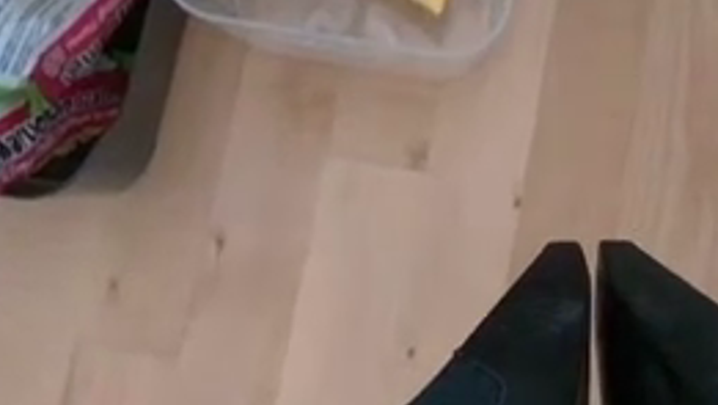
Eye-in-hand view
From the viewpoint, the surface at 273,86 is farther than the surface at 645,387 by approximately 34.9 cm.
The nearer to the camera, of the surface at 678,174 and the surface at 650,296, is the surface at 650,296.
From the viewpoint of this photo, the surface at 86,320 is 42.8 cm away.
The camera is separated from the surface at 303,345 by 41.8 cm.
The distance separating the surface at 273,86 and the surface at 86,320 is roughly 13.3 cm.
